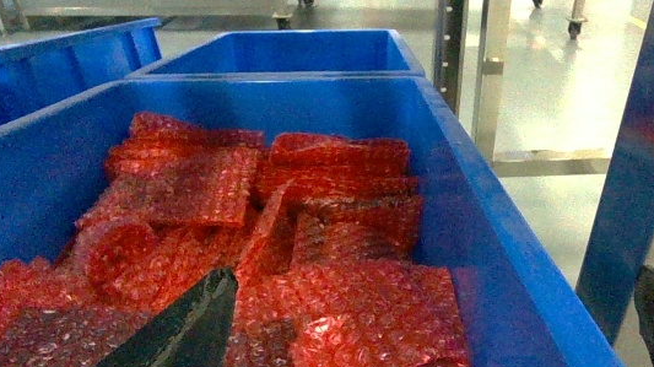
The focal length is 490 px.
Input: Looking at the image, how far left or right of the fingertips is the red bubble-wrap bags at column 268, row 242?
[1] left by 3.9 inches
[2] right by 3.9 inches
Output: 1
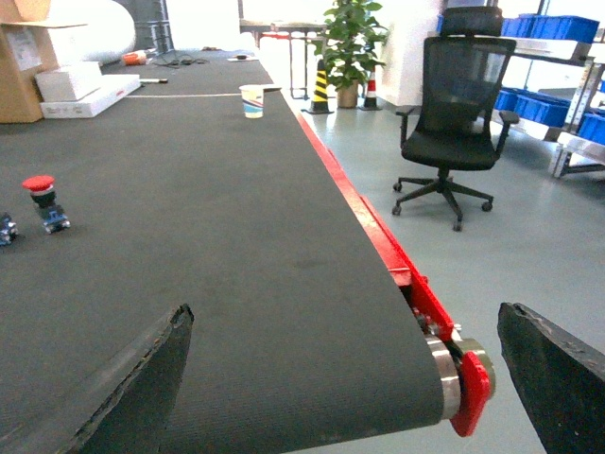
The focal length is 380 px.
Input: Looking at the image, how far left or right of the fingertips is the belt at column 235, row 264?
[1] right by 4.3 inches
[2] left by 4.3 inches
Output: 2
